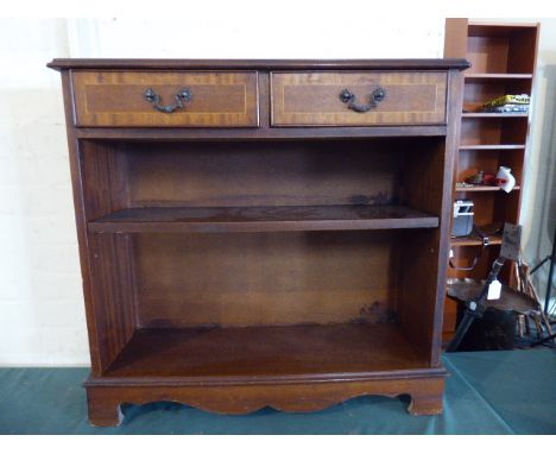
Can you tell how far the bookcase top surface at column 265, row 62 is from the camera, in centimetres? 93.8
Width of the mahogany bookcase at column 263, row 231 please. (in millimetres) 885
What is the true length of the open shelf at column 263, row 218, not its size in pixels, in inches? 29.6
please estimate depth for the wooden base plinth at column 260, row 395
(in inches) 41.7
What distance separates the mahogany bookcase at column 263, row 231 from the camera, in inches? 41.1
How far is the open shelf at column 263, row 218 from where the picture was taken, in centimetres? 103.8
